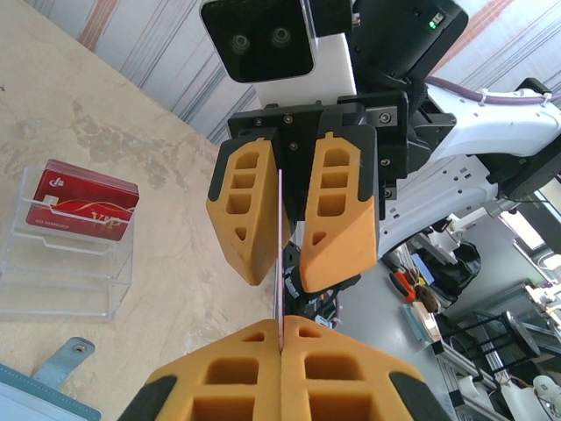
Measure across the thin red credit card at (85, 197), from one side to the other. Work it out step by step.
Physical size: about 6.1 cm
Opposite edges: (75, 232), (93, 172)
Size in the image = sqrt((93 - 75)^2 + (232 - 172)^2) = 63 px
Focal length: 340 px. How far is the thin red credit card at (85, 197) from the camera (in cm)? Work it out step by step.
Depth = focal length * physical size / size in the image = 340 * 6.1 / 63 = 32.9 cm
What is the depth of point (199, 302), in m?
0.430
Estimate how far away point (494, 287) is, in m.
3.006
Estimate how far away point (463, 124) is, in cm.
31.5
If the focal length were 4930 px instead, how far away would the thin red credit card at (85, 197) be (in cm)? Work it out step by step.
Depth = focal length * physical size / size in the image = 4930 * 6.1 / 63 = 477.3 cm
